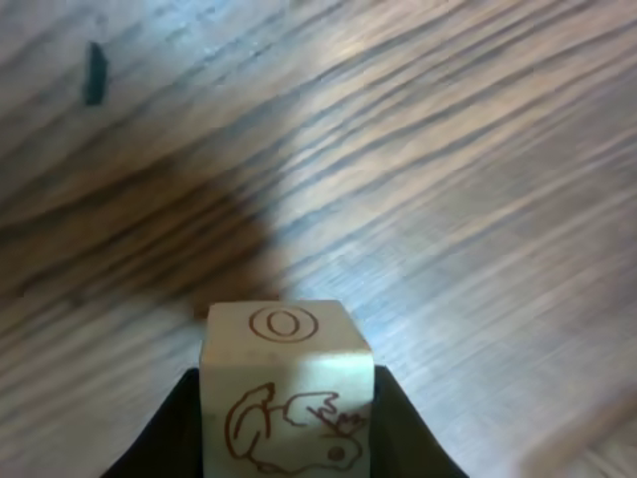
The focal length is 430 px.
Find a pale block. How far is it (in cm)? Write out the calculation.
Location: (285, 373)
Opposite edges: (201, 389), (373, 389)
Span in the image = 373 - 201 = 172 px
Real span ≈ 3.0 cm
Distance = focal length · real span / span in the image = 430 · 3.0 / 172 = 7.5 cm
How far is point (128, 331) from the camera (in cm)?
11.5
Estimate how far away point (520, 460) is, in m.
0.164
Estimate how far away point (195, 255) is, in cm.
11.3
